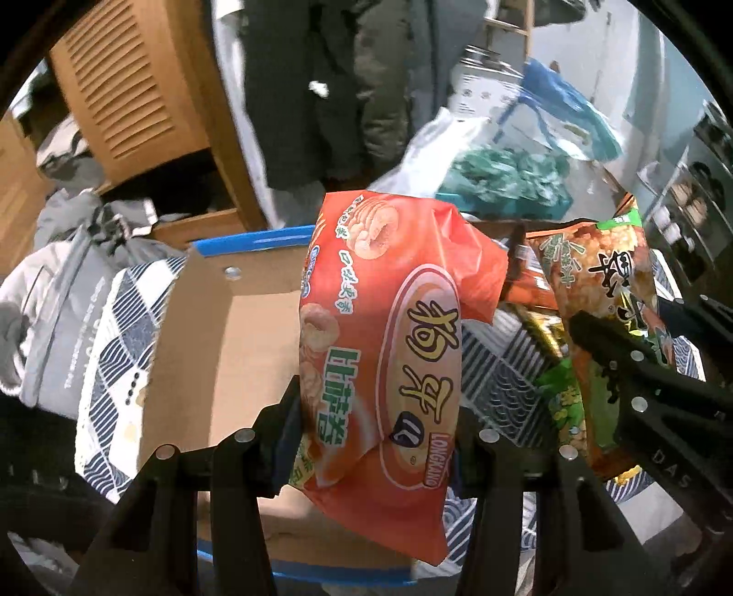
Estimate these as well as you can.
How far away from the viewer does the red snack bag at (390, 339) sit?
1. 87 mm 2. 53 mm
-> 1
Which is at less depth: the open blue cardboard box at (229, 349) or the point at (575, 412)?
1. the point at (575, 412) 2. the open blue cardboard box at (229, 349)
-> 1
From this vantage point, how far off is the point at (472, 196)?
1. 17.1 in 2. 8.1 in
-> 1
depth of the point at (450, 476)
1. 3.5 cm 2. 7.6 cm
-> 2
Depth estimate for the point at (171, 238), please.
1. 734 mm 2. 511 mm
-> 1
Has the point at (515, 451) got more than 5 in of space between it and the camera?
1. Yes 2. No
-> 2
